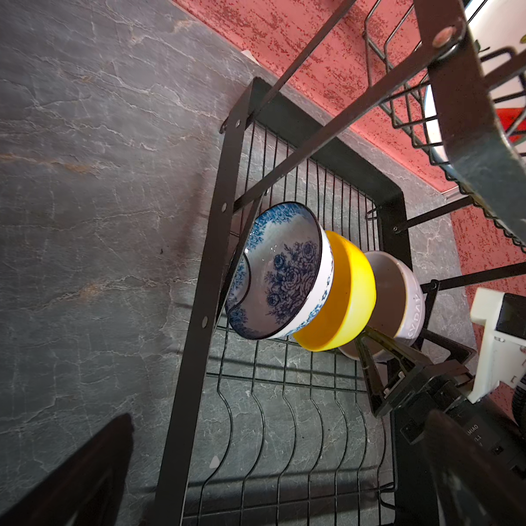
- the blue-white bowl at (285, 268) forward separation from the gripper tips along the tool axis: 20.8 centimetres
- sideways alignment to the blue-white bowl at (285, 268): right 1.0 centimetres
